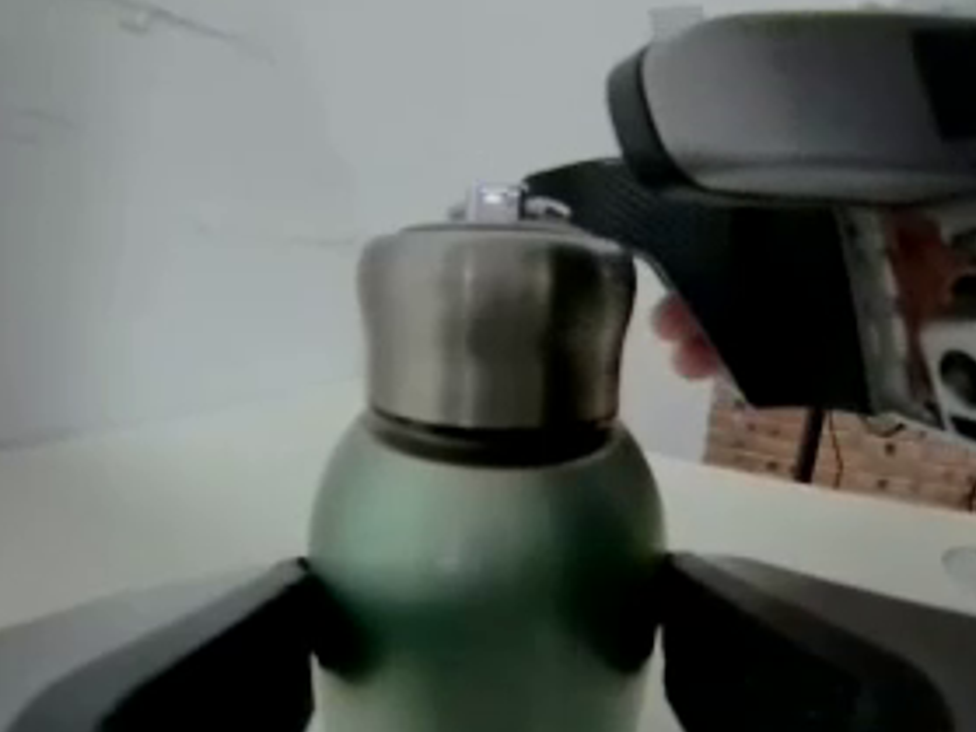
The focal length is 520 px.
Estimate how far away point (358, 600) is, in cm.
9.0
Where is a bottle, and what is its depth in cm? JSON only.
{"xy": [484, 527], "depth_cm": 8.5}
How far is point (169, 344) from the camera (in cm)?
35.2
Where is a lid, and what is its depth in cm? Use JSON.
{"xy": [501, 309], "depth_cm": 8.4}
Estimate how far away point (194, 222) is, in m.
0.358
